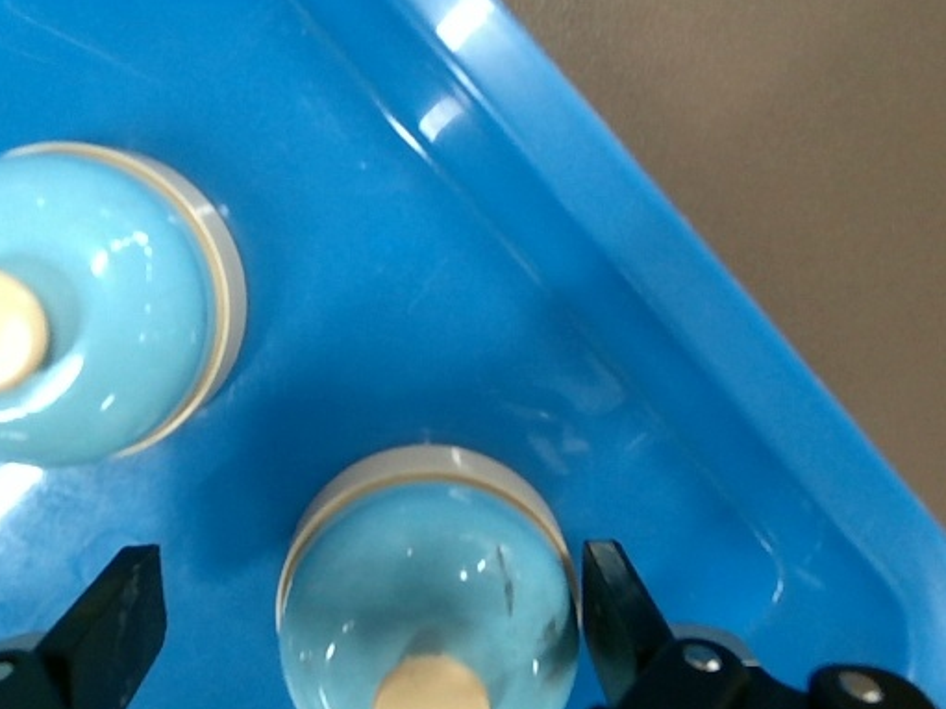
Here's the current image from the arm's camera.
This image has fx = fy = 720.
[request] For someone behind the camera facing the same way, is the light-blue bell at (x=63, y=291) on their right-hand side?
[reply] no
[request] Were the light-blue bell moved across to the gripper's other side, would it appear right of the gripper in the image?
[reply] yes
